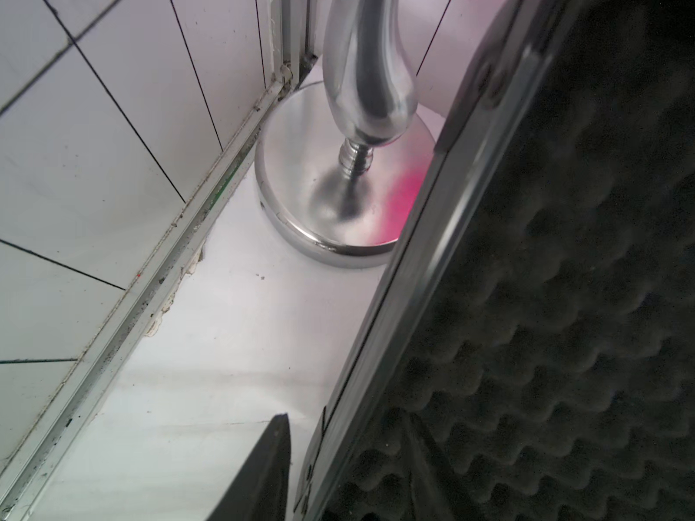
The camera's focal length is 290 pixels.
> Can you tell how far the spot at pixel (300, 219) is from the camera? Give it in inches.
8.6 in.
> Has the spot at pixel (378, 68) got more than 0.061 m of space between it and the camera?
Yes.
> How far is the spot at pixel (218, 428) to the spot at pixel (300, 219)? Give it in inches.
5.6 in.
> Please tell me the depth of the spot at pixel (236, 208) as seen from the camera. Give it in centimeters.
22.8 cm.
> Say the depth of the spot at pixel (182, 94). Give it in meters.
0.190 m.
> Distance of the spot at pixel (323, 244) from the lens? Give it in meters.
0.217 m.
